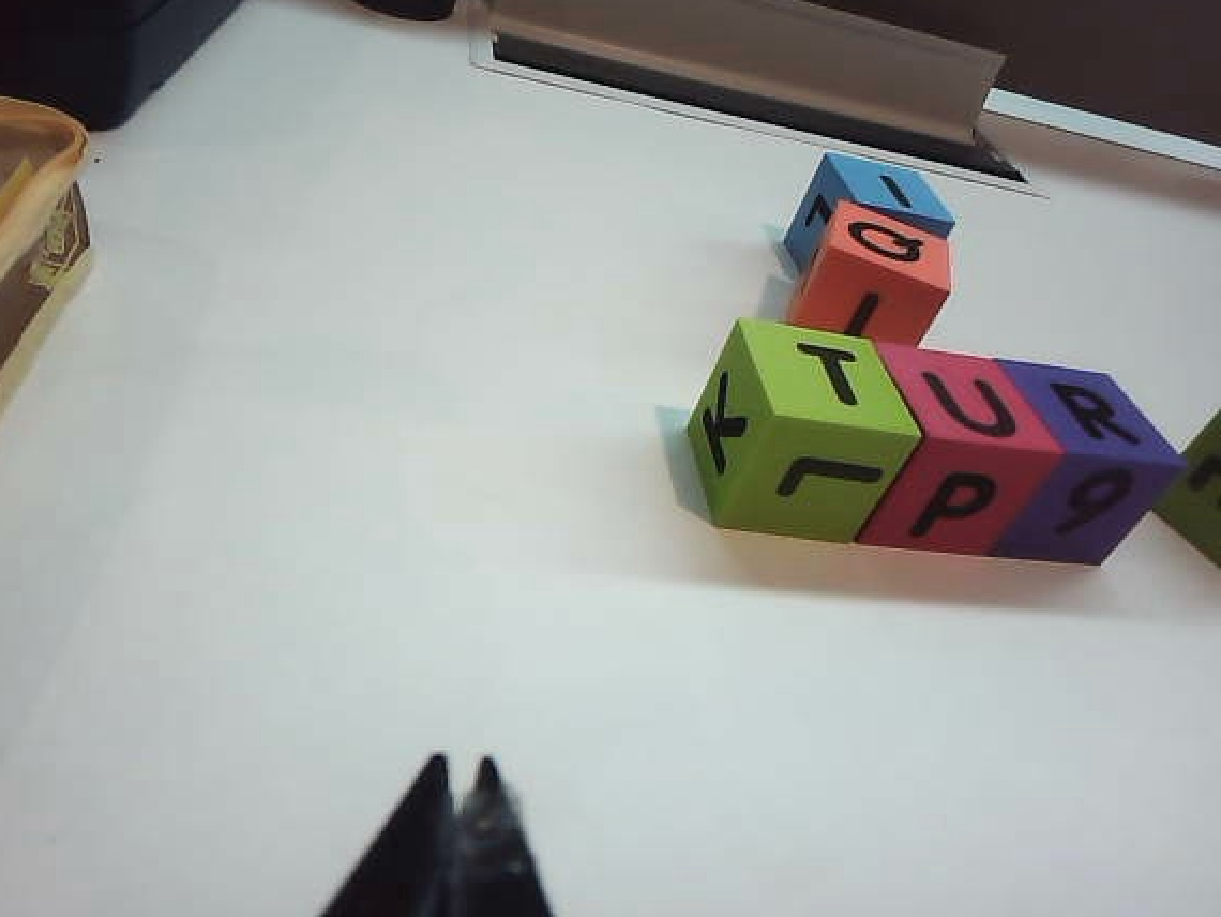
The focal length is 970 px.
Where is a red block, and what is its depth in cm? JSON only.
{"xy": [986, 455], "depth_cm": 30.9}
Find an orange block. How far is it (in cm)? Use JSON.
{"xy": [875, 283], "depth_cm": 39.3}
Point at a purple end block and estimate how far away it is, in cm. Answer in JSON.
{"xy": [1119, 465], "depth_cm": 32.2}
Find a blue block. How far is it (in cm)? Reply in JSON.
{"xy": [890, 189], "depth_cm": 45.5}
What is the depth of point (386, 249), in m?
0.397
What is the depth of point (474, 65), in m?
0.576
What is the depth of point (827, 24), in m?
0.679
